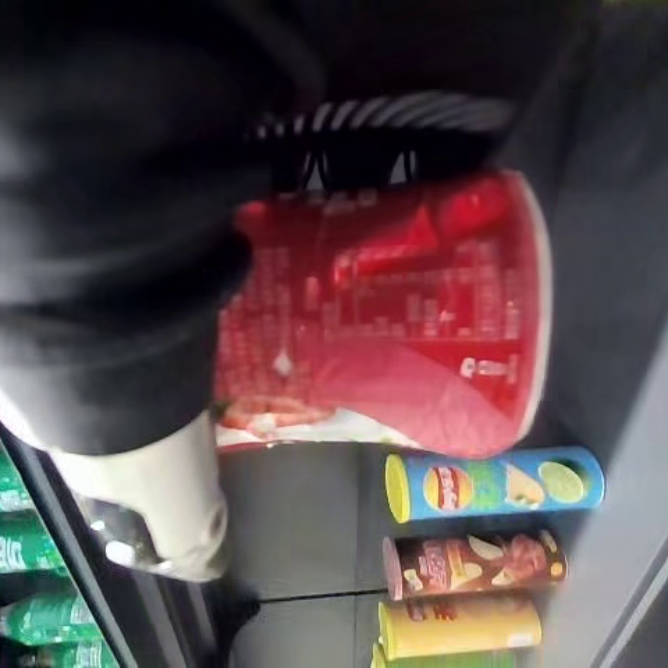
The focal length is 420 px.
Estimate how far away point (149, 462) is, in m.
0.082
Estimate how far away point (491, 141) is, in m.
0.102
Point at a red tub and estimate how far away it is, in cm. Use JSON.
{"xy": [401, 305], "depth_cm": 7.8}
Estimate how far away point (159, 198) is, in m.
0.060
